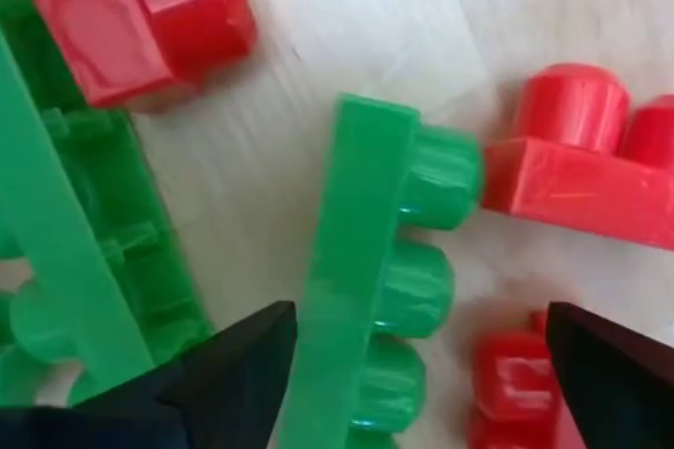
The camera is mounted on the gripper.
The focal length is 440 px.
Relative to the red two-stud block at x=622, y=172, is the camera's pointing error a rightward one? no
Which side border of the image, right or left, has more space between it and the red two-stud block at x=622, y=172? left
